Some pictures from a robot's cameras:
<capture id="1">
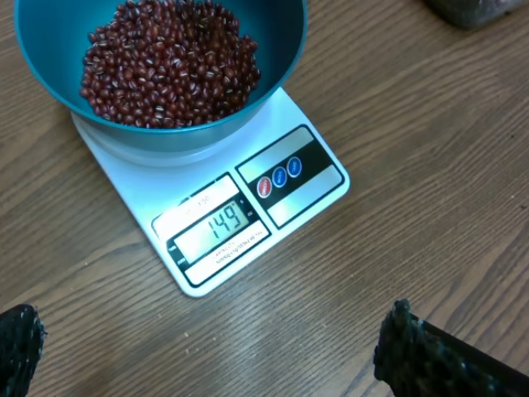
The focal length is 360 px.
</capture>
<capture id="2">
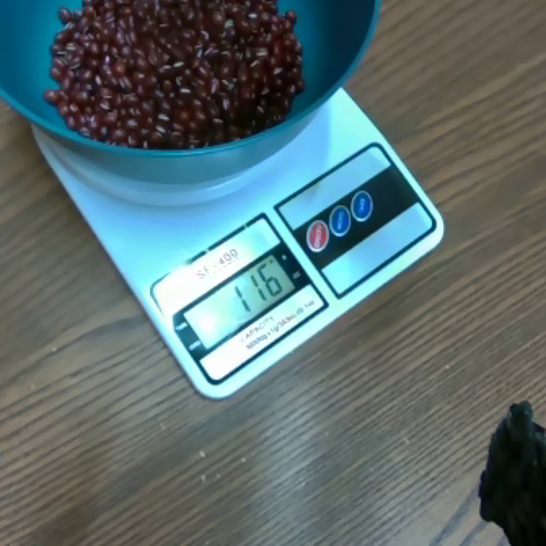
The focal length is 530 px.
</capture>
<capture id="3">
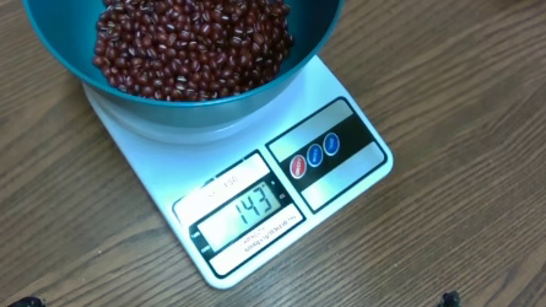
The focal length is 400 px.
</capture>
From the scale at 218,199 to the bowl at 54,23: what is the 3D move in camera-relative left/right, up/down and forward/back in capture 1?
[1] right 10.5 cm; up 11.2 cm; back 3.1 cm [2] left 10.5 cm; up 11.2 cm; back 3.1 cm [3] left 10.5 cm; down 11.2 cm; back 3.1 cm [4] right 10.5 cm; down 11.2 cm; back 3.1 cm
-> [2] left 10.5 cm; up 11.2 cm; back 3.1 cm
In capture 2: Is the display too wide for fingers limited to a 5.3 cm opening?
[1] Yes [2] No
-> [2] No
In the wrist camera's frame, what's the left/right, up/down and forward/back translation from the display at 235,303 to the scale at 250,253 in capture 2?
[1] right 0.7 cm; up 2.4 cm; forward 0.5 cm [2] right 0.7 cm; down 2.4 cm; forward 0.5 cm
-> [1] right 0.7 cm; up 2.4 cm; forward 0.5 cm
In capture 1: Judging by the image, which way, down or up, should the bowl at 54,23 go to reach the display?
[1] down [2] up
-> [1] down
